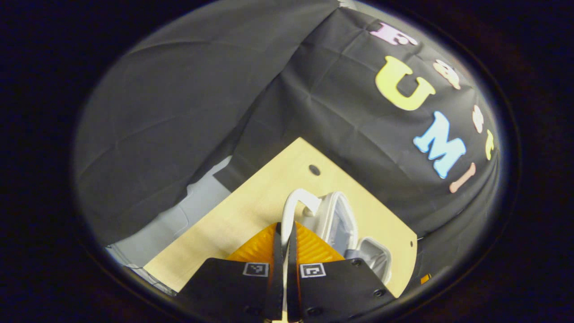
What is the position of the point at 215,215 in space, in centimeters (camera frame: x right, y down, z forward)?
(-18.8, 14.8, 31.9)

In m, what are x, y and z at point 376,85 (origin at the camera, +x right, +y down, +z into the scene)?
(0.544, -0.551, 0.621)

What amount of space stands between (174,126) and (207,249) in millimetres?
614

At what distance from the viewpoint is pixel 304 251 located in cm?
8.6

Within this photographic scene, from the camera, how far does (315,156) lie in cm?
73.0

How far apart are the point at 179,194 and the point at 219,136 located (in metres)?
0.625

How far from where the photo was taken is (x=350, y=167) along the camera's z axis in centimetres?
93.0

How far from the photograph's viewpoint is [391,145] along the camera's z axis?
2.435 feet

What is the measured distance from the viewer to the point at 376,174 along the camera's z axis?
0.861 metres

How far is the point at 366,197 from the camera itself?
0.697 metres

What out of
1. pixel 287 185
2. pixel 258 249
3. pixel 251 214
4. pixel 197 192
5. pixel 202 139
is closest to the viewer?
pixel 258 249

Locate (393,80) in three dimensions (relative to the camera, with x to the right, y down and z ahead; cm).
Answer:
(64.9, -58.5, 54.5)

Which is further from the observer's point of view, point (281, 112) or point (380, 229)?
point (281, 112)

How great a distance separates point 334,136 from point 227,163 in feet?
3.554

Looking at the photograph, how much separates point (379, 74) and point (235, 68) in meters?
0.841

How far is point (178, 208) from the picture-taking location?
893 mm

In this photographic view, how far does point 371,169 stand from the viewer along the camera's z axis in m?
0.864

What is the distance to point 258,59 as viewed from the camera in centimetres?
59.2

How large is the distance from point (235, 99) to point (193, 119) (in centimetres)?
30.2

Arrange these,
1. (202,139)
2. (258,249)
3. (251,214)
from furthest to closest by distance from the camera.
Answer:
(202,139)
(251,214)
(258,249)

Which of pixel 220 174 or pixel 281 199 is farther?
pixel 220 174

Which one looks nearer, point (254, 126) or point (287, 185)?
point (287, 185)

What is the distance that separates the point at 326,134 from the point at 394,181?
0.623 metres
